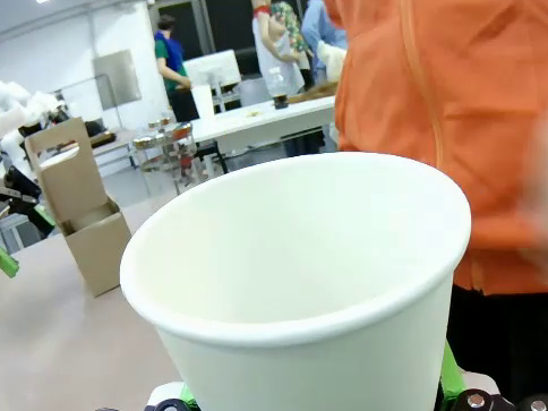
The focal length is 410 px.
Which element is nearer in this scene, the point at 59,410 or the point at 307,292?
the point at 307,292

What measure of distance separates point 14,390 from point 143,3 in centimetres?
653.3

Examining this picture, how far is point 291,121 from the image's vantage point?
168.3 cm

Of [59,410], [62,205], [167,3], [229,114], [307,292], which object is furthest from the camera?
[167,3]

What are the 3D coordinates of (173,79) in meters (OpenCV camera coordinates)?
(-1.043, -1.309, 4.080)

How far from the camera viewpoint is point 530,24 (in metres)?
0.207

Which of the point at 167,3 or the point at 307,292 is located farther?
the point at 167,3

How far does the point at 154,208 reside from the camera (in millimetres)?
804

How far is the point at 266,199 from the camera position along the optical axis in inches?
5.71

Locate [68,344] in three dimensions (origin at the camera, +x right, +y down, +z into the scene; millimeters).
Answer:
(-235, 152, 408)

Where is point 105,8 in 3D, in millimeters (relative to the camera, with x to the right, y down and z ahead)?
(-2566, -3013, 5435)

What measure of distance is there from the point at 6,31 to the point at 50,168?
6.043m

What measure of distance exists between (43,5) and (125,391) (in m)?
5.838

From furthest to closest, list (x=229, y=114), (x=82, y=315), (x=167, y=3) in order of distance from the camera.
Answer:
(x=167, y=3)
(x=229, y=114)
(x=82, y=315)

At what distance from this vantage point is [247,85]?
15.657 ft

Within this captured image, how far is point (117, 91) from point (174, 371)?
6.221 m

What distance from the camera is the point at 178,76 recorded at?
13.357ft

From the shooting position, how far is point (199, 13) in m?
6.001

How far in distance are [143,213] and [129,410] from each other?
1.755 feet

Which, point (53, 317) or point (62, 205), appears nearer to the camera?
point (53, 317)

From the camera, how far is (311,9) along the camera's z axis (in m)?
2.597

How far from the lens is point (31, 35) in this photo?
5.019 m

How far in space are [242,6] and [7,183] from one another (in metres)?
6.621
